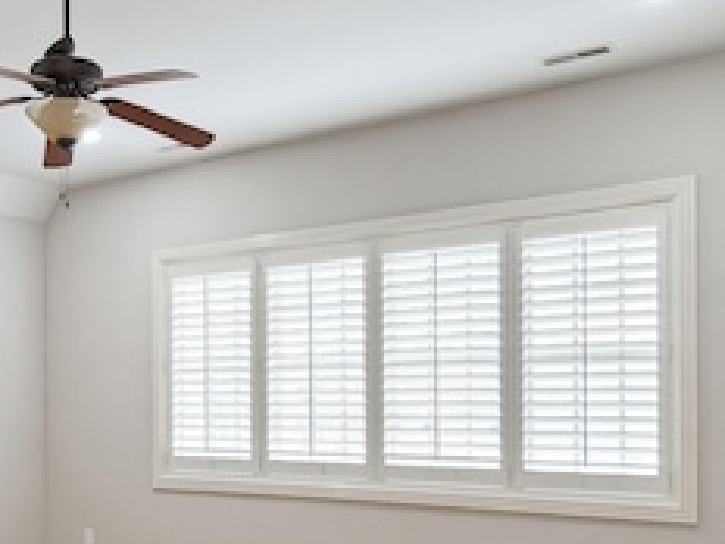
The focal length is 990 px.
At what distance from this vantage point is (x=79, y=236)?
7.07m

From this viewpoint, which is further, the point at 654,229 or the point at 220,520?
the point at 220,520

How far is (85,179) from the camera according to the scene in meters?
6.96

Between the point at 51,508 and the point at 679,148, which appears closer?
the point at 679,148

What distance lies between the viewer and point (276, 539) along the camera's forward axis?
19.8 ft

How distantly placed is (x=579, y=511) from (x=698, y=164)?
1760 millimetres

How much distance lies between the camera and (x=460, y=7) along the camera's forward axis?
4433mm

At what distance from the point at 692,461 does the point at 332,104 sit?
257cm

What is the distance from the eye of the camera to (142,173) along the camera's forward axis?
22.4 feet

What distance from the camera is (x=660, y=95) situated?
533 cm

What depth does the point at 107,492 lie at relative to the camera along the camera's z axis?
6.71 metres

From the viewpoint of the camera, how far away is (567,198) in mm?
5448

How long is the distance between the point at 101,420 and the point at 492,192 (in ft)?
10.3

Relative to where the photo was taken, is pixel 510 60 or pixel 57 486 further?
pixel 57 486

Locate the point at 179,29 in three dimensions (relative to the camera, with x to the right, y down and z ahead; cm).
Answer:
(-82, -105, 440)

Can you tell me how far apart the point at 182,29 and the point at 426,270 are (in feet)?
6.87

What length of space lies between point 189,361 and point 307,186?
4.64 ft

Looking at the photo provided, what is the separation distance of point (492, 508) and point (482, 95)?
7.20 feet

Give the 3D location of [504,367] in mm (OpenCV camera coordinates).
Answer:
(721, 526, 5508)

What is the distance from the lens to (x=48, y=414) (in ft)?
23.1

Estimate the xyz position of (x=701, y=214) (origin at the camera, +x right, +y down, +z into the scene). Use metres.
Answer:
(1.53, -0.24, 5.15)
